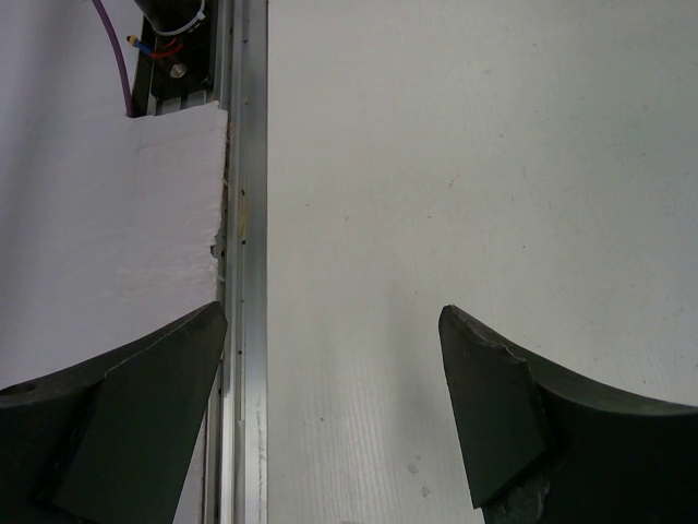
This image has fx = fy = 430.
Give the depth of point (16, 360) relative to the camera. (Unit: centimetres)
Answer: About 37.9 cm
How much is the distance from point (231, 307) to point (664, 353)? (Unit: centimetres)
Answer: About 30.6 cm
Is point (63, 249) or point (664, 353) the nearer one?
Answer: Point (664, 353)
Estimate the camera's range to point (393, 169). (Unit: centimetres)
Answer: About 35.1 cm
